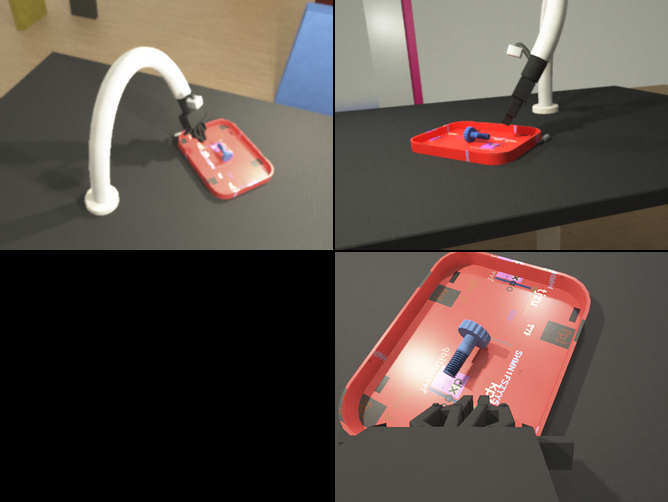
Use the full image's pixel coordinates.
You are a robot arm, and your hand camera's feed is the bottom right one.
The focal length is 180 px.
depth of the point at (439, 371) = 22 cm.
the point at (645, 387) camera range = 19 cm.
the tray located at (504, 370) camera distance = 21 cm.
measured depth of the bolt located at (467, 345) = 19 cm.
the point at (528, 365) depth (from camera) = 21 cm.
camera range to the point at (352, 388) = 20 cm.
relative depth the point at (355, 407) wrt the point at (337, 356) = -3 cm.
